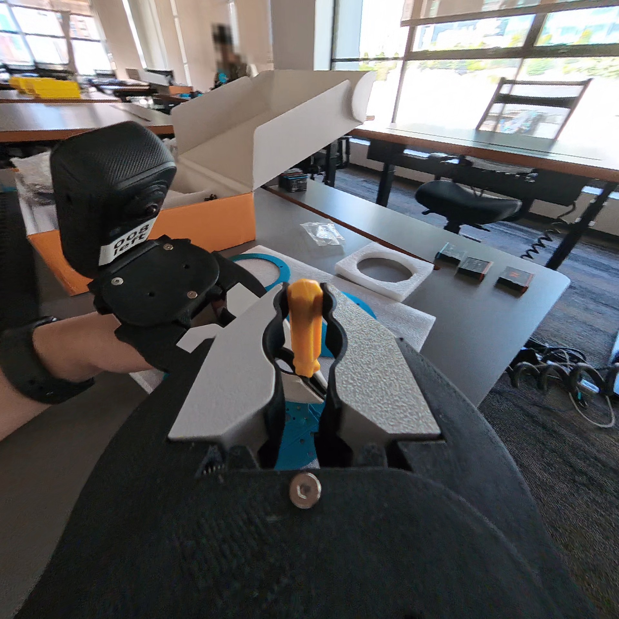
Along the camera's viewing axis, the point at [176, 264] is 179 millimetres out.
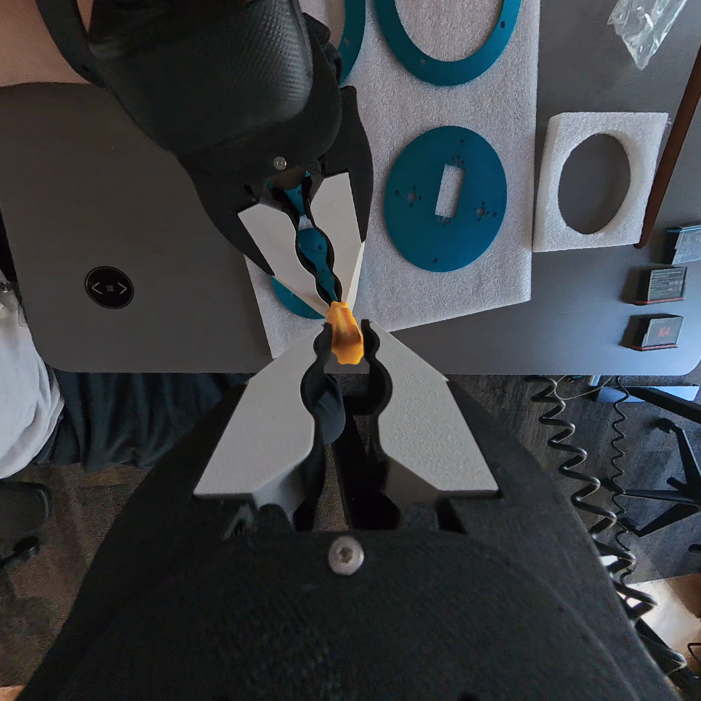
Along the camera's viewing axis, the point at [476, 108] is 253 millimetres out.
